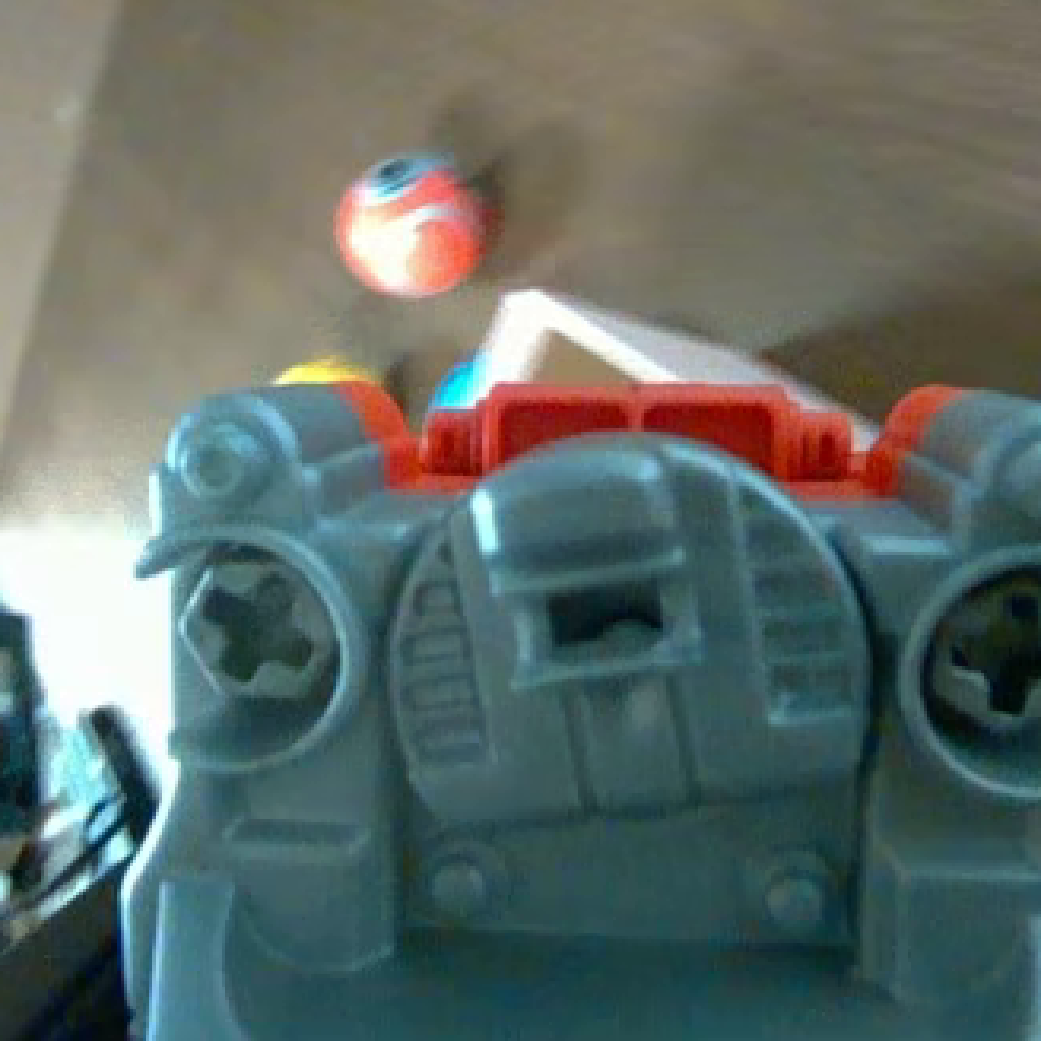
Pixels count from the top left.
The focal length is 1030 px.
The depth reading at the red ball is 440 millimetres.
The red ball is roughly 62 millimetres across.
